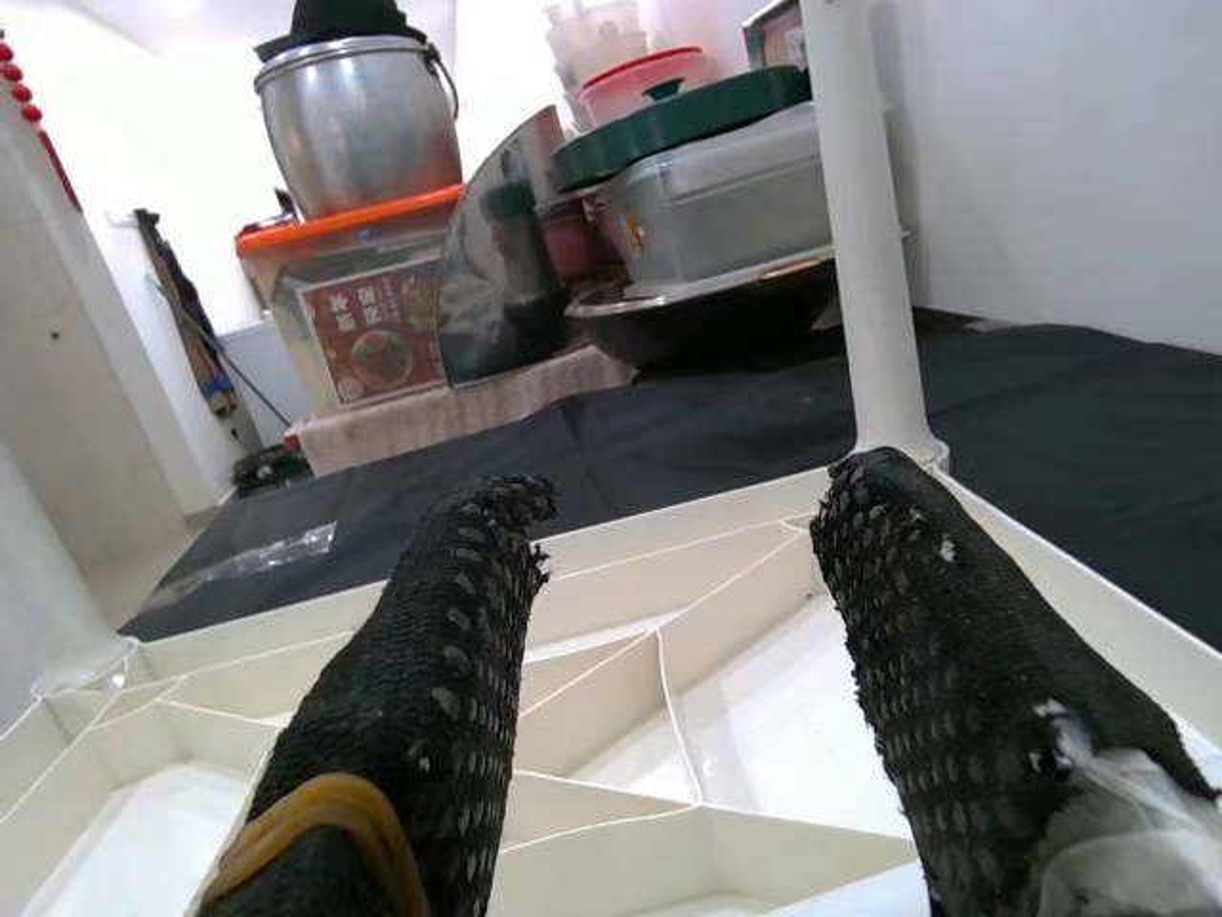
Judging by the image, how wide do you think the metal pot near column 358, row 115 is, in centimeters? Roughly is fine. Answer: 26
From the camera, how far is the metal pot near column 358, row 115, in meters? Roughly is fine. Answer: 1.03
